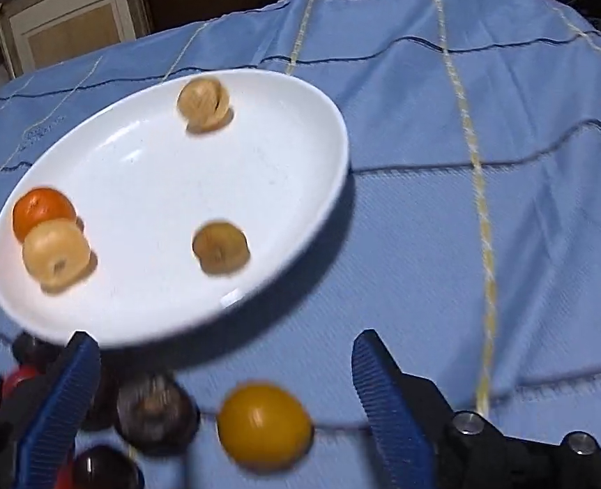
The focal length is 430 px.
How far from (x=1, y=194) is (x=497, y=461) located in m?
0.45

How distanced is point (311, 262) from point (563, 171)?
0.16 m

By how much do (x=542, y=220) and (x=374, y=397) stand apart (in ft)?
0.52

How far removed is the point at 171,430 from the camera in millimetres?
169

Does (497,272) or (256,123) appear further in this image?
(256,123)

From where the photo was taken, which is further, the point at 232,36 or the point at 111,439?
the point at 232,36

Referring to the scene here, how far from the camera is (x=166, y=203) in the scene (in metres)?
0.28

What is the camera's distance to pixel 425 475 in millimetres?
71

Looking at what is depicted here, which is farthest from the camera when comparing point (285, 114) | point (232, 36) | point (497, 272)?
point (232, 36)

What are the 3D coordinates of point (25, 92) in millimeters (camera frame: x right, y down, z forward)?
(-416, -236, 532)

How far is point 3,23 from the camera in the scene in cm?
113.5

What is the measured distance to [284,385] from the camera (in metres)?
0.19

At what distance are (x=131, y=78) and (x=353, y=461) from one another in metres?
0.47

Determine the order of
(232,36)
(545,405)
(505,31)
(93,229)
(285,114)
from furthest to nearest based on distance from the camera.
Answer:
(232,36)
(505,31)
(285,114)
(93,229)
(545,405)

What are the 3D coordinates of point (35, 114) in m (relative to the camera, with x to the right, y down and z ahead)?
(-0.341, -0.170, 0.464)

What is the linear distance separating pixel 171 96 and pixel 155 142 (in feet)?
0.15

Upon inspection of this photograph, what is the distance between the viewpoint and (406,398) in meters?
0.09

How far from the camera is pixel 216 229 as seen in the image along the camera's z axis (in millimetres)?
220

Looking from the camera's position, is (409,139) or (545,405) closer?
(545,405)

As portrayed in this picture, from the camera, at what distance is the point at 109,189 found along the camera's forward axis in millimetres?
305

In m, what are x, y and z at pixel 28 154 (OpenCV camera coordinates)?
(-0.286, -0.096, 0.384)

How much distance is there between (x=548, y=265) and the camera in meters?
0.18

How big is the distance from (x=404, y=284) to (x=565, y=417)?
108 mm
